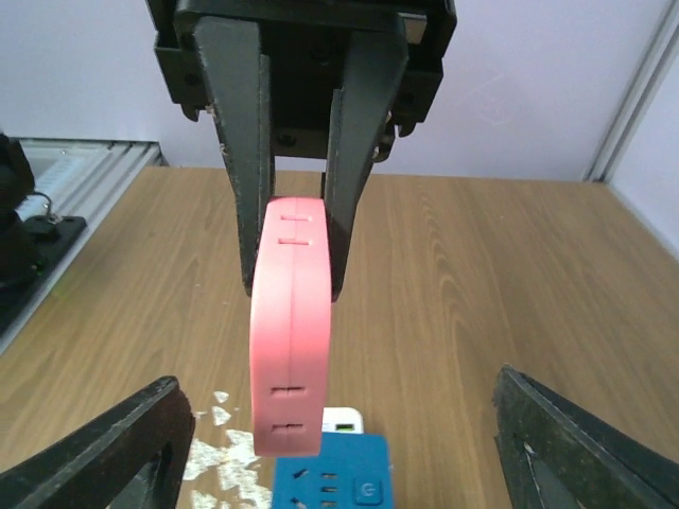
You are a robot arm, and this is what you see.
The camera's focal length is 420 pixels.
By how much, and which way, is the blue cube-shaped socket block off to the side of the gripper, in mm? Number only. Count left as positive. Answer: -3
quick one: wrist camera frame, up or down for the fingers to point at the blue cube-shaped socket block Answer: down
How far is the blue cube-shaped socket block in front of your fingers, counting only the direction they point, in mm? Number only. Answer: 64
